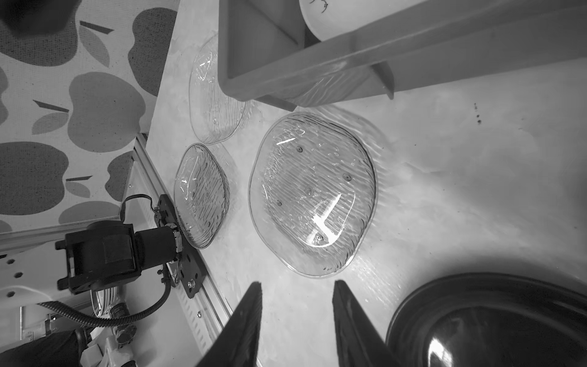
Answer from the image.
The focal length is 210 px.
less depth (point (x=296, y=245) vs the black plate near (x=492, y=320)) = black plate near (x=492, y=320)
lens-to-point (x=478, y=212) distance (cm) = 14.2
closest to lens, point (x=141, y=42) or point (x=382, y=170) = point (x=382, y=170)
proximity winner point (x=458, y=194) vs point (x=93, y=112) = point (x=458, y=194)
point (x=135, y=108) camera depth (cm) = 50.7
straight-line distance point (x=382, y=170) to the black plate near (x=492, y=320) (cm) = 11.6
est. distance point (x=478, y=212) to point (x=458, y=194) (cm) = 1.6
